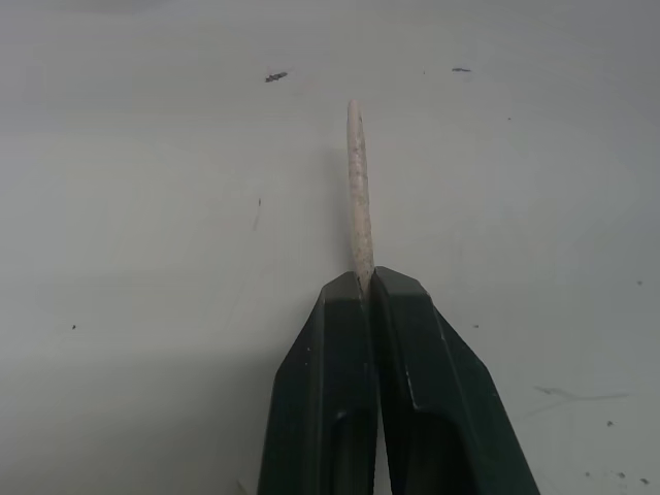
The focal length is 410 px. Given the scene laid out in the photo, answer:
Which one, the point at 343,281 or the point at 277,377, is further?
the point at 343,281

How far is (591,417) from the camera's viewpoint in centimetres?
9.3

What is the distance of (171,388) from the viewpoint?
95mm

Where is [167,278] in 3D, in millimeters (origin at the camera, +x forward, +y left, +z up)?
(107, 43, -8)

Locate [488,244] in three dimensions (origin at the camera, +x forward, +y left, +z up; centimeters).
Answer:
(11.3, -4.4, 0.1)

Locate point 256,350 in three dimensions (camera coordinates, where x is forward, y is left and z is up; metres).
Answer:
(0.099, 0.018, -0.025)

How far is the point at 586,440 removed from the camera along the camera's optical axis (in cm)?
9.1

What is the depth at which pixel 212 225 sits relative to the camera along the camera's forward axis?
0.113m

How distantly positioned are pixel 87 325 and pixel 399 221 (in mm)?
86

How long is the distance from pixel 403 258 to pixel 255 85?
0.078 m

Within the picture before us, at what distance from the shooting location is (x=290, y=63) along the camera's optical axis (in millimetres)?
142

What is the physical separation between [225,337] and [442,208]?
6.9cm

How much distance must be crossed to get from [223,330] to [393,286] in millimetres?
45

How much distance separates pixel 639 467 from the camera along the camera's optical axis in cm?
8.9

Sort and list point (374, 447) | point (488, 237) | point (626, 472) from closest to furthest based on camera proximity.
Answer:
point (374, 447)
point (626, 472)
point (488, 237)

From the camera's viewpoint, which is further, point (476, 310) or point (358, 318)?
point (476, 310)

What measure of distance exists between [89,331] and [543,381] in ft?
0.369

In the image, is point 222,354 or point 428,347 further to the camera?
point 222,354

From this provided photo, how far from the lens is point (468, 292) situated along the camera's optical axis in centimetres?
10.7

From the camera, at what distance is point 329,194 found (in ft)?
0.383

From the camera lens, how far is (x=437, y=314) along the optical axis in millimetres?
74

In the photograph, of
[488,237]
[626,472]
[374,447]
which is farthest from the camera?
[488,237]

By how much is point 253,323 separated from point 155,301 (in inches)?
1.04
